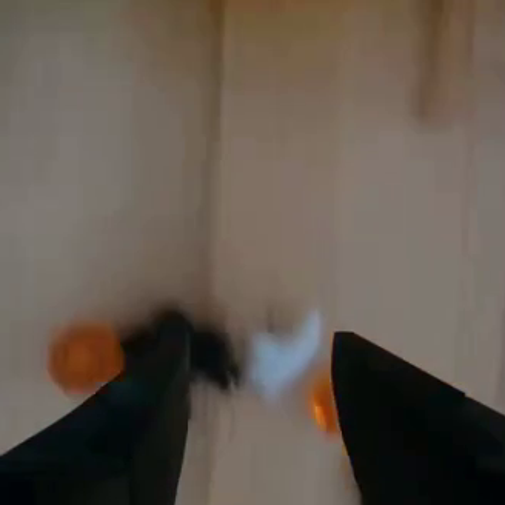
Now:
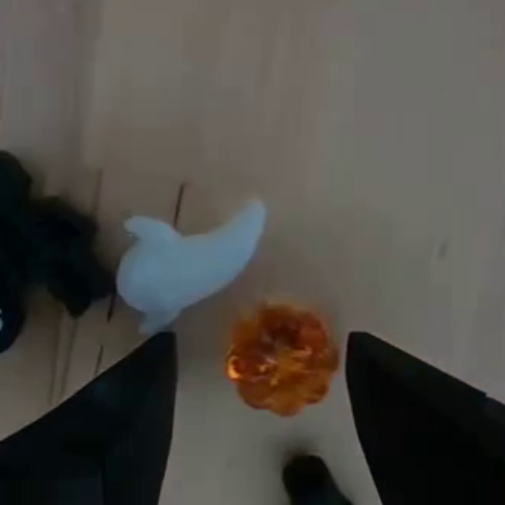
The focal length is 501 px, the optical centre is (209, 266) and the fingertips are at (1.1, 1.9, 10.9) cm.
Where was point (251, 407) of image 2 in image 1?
[328, 437]
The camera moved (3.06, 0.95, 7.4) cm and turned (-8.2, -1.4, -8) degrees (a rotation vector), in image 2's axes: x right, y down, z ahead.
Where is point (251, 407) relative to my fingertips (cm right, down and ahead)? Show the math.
Match in image 1: (328, 437)
Lens distortion: small
Without the rotation = (328, 437) rotated by (8.2, 1.4, 8) degrees = (317, 376)
Shift in x = 317 - 251 = 66 px
Pixels from centre = 317 - 209 = 108 px
Depth = (focal length * move right - pixels from centre * move ahead) / shift = (501 * 3.06 - 108 * 7.4) / 66 = (1533.06 - 799.2) / 66 = 733.86 / 66 = 11.1 cm
Right of the camera = (x - centre x) * depth / focal length = (251 - 209) * 11.1 / 501 = 0.9 cm
Down from the camera = (y - centre y) * depth / focal length = (407 - 266) * 11.1 / 501 = 3.1 cm
From the fingertips = (right, down, depth) - fingertips = (0.9, 3.1, 11.1) - (1.1, 1.9, 10.9) = (-0.2, 1.2, 0.2) cm
Between the fingers? maybe
